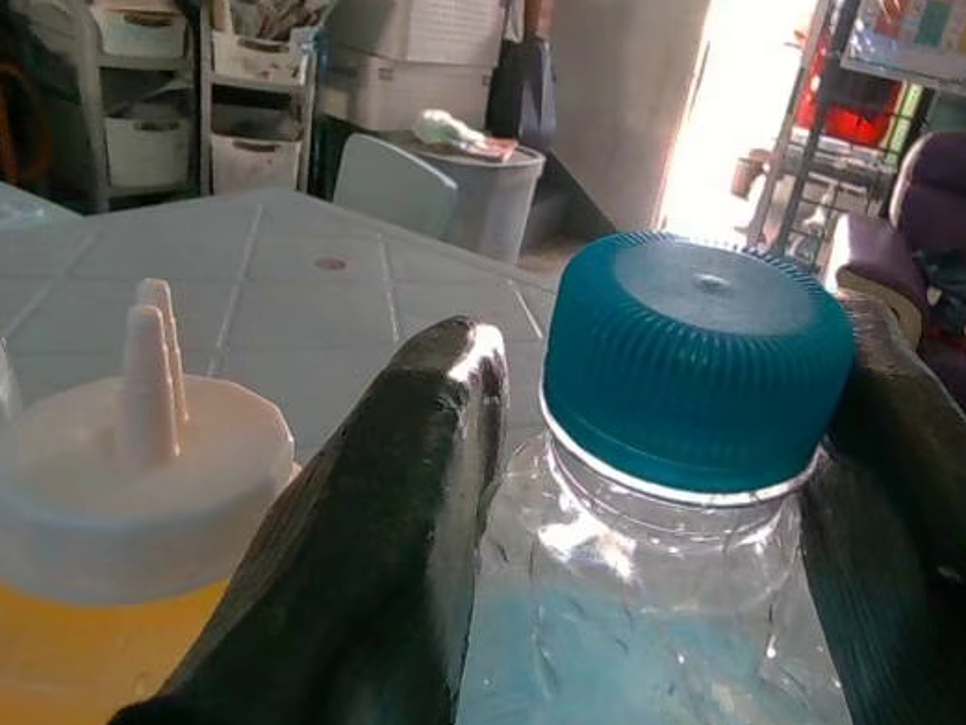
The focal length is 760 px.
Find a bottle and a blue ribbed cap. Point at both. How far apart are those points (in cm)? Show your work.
Bottle: at (686, 414), depth ≈ 6.9 cm
Blue ribbed cap: at (699, 358), depth ≈ 6.8 cm
Gap in the image plane ≈ 0.5 cm
Depth gap = 6.9 - 6.8 = 0.1 cm
Distance = sqrt(gap in the image plane^2 + depth gap^2) = sqrt(0.5^2 + 0.1^2) = 0.5 cm
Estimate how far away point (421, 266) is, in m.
0.638
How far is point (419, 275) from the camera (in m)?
0.615
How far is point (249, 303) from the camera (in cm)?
50.3
